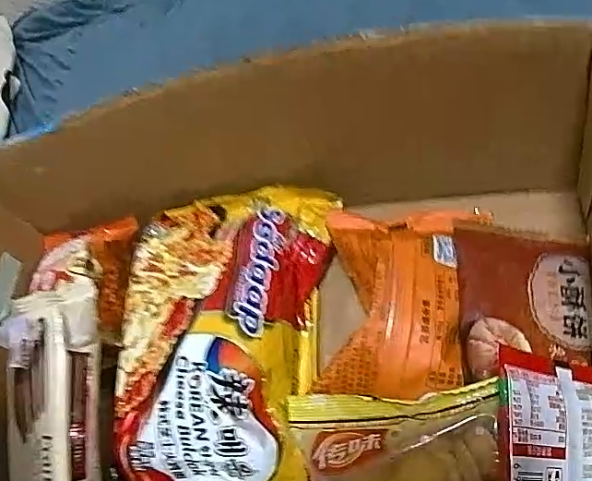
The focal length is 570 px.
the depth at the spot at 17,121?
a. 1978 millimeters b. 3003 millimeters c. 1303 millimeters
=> c
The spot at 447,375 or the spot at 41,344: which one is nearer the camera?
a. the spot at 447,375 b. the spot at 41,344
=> a
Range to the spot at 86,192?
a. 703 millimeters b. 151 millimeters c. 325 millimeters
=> c
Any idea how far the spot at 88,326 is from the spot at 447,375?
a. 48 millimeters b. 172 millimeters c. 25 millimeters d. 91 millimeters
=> b
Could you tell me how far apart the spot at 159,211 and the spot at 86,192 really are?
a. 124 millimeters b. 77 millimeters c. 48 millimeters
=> c
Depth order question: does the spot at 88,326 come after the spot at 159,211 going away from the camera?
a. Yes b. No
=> b
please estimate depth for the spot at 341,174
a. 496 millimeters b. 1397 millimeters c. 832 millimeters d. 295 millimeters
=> d
